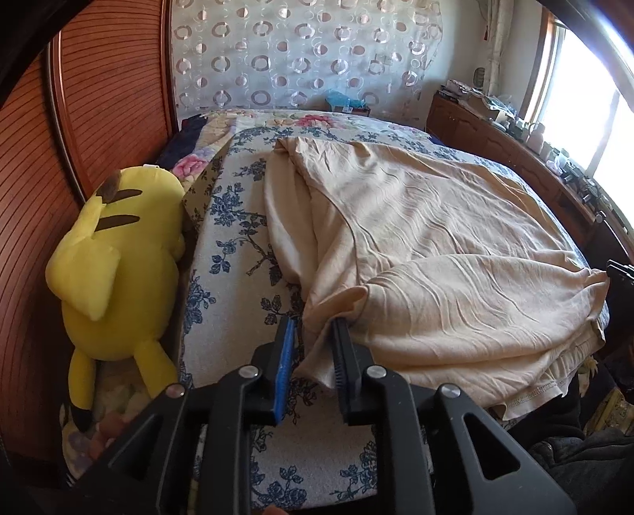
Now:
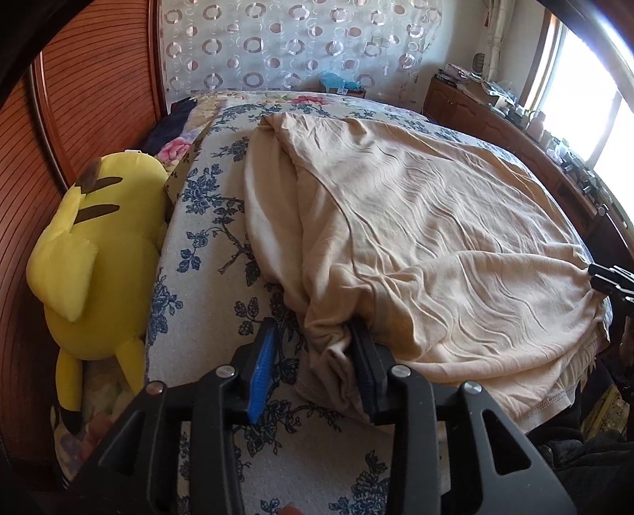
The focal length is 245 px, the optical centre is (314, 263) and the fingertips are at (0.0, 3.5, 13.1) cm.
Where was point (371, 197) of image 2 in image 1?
[373, 213]
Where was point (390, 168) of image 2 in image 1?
[391, 188]
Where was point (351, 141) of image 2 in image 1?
[357, 163]
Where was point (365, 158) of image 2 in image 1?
[369, 179]
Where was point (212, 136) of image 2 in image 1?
[232, 156]
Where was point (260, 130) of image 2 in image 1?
[276, 153]
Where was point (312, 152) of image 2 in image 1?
[323, 174]
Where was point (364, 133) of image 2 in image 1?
[368, 156]
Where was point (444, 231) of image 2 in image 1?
[438, 240]
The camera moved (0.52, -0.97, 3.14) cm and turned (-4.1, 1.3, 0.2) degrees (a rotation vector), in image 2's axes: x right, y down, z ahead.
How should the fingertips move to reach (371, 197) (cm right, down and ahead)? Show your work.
In image 1: (373, 213)
Lens distortion: small
Corrected for the turn = (373, 213) rotated by (4.1, -1.3, -0.2) degrees = (368, 195)
Shift in x = 368 - 371 = -3 px, too small to triangulate
Estimated depth ≈ 17.6 cm
Right of the camera ≈ 4.3 cm
Down from the camera ≈ -5.0 cm
From the fingertips = (right, down, depth) - fingertips = (4.3, -5.0, 17.6) - (0.0, 3.5, 13.1) = (4.3, -8.5, 4.5) cm
Would closing now pinch that exact spot? no
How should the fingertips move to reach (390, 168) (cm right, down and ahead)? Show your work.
In image 1: (391, 188)
Lens distortion: small
Corrected for the turn = (391, 188) rotated by (4.1, -1.3, -0.2) degrees = (386, 169)
Shift in x = 386 - 390 = -4 px, too small to triangulate
Estimated depth ≈ 21.7 cm
Right of the camera ≈ 7.3 cm
Down from the camera ≈ -9.1 cm
From the fingertips = (right, down, depth) - fingertips = (7.3, -9.1, 21.7) - (0.0, 3.5, 13.1) = (7.3, -12.6, 8.6) cm
Would closing now pinch that exact spot? no
